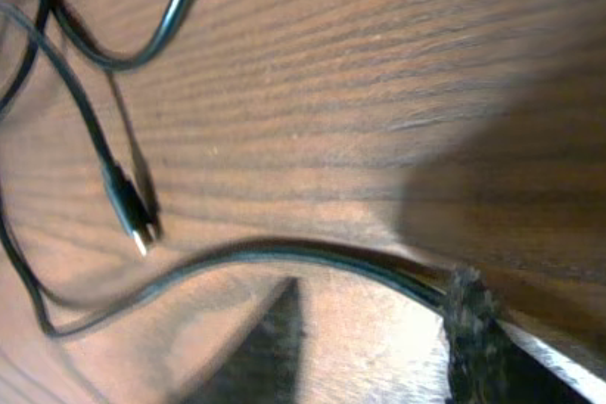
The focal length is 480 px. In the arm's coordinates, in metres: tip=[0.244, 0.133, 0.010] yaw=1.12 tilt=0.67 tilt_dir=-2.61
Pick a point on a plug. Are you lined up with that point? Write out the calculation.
Plug: at (130, 210)
Spot straight below the gripper: (416, 288)
Gap right in the picture ≈ -0.112 m
Gap up in the picture ≈ 0.007 m
Picture right, in the arm's axes = (cos(yaw), sin(yaw)) = (cos(1.12), sin(1.12)) = (0.436, 0.900)
Picture up, in the arm's axes = (-sin(yaw), cos(yaw)) = (-0.900, 0.436)
Move = gap right × picture right + gap up × picture up = -0.112 × (0.436, 0.900) + 0.007 × (-0.900, 0.436) = (-0.055, -0.098) m
Goal = tip + move = (0.244, 0.133) + (-0.055, -0.098) = (0.189, 0.035) m
Distance to move = √((-0.055)² + (-0.098)²) = 0.112 m
Lined up (within 0.02 m)? 0.112 ≥ 0.02, so no
